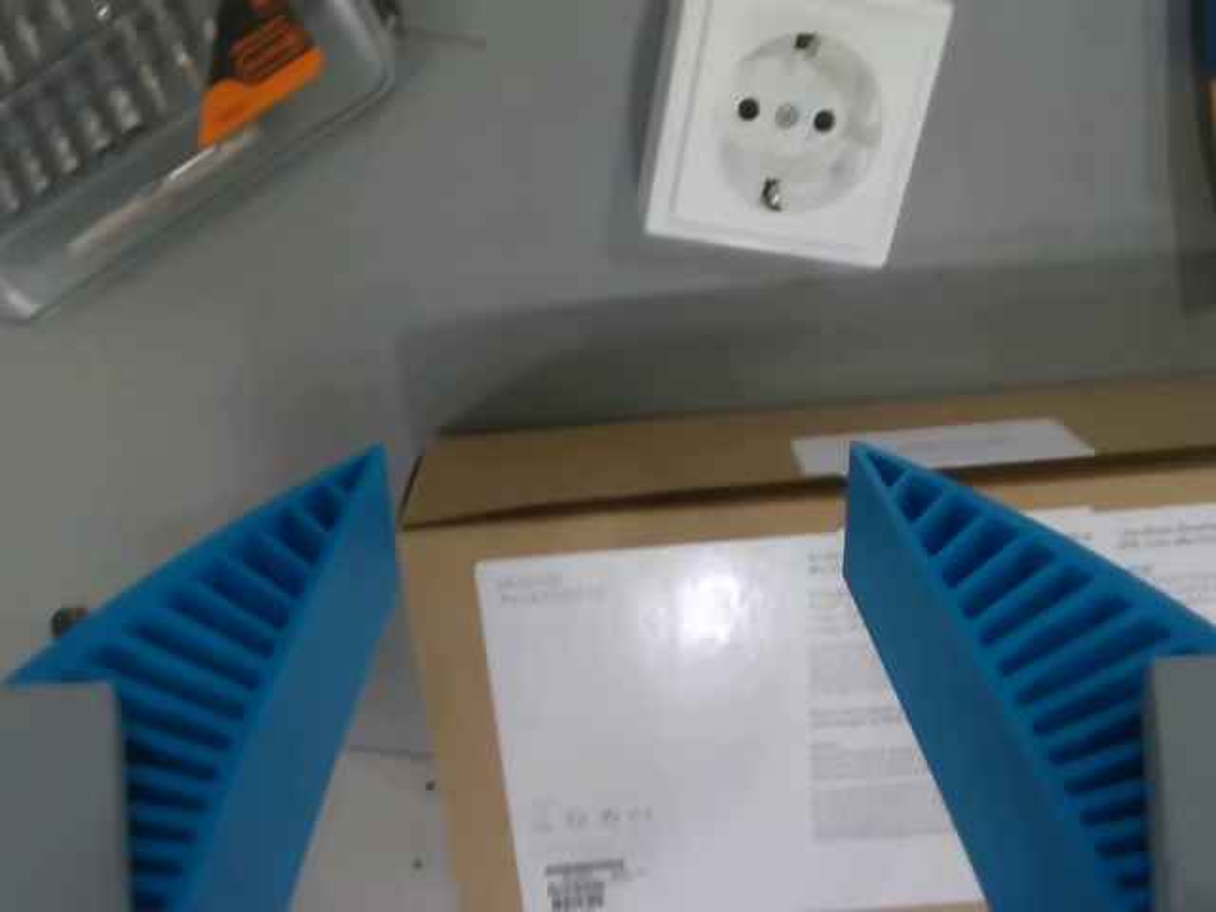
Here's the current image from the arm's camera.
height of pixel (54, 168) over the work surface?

It's 2.0 centimeters up.

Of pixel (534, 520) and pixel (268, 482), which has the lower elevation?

It's pixel (268, 482).

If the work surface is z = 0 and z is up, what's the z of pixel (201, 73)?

Its height is 2.3 centimeters.

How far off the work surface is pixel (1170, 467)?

Its height is 6.1 centimeters.

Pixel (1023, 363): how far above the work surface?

Its height is 0.0 centimeters.

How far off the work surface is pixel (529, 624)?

It's 6.2 centimeters up.

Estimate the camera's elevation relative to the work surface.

It's 32.6 centimeters up.

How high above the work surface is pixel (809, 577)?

It's 6.2 centimeters up.

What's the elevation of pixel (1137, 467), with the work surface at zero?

Its height is 6.0 centimeters.

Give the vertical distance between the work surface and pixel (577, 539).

It's 6.1 centimeters up.

